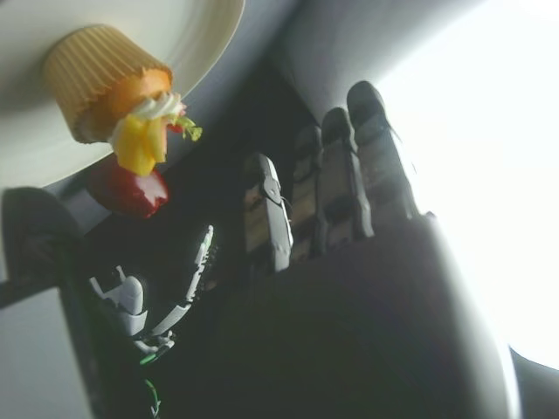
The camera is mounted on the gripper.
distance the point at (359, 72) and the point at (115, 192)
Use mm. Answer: About 330mm apart.
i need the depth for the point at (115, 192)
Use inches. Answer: It's roughly 11.7in from the lens.
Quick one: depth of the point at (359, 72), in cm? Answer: Roughly 38.4cm from the viewpoint.
